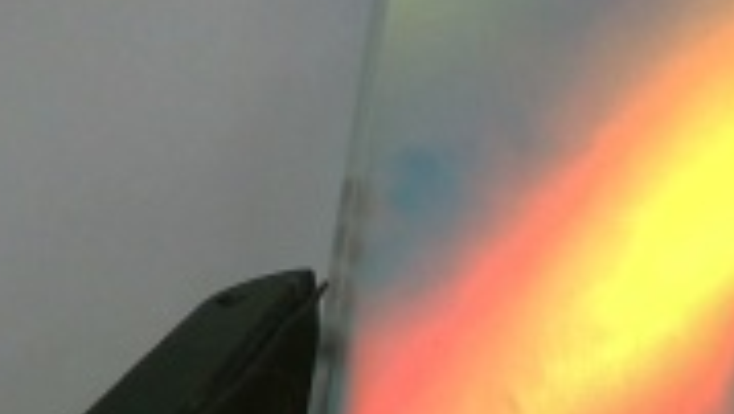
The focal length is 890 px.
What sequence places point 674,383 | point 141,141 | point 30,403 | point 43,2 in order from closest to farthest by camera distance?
point 674,383 → point 30,403 → point 141,141 → point 43,2

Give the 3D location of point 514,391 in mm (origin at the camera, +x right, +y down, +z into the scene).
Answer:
(14, 18, 83)

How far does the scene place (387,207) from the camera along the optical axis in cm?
9.3

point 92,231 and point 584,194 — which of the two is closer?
point 584,194

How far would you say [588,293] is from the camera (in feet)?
0.282

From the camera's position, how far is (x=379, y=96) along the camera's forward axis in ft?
0.333

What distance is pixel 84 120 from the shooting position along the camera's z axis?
18.2 cm

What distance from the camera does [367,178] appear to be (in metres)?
0.096

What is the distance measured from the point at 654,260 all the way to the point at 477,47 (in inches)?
1.30

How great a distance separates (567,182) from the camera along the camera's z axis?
3.61 inches

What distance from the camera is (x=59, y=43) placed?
19.4 centimetres

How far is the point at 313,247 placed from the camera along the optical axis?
158 mm

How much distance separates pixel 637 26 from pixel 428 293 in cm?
4.1

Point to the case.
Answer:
[654,252]

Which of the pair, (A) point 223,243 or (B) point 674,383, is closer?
(B) point 674,383

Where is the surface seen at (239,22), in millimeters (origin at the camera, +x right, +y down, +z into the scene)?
(-24, -37, 191)

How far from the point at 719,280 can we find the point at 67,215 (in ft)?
0.398
